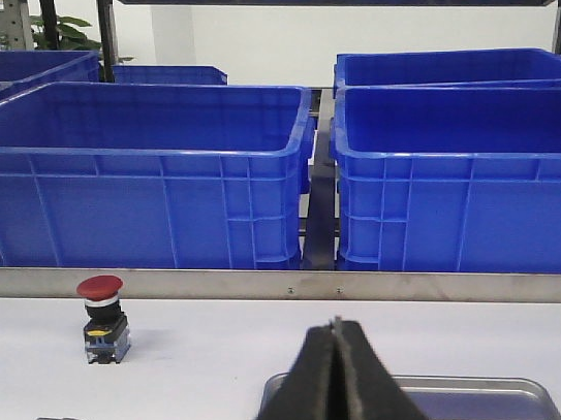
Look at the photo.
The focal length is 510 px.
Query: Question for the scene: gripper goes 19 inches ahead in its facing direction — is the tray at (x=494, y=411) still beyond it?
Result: no
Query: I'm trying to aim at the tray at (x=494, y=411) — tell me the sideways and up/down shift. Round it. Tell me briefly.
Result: Just 5 inches right and 8 inches down.
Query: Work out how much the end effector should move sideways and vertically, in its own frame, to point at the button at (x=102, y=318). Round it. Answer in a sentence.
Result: It's 8 inches left and 7 inches down in the gripper's frame.
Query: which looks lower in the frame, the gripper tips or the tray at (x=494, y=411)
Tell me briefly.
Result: The tray at (x=494, y=411) is lower in the frame.
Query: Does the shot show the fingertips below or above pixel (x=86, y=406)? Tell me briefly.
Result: In the shot, the fingertips are above pixel (x=86, y=406).
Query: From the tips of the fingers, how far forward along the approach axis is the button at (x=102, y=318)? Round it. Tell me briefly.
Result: Roughly 12 inches ahead of the tips.
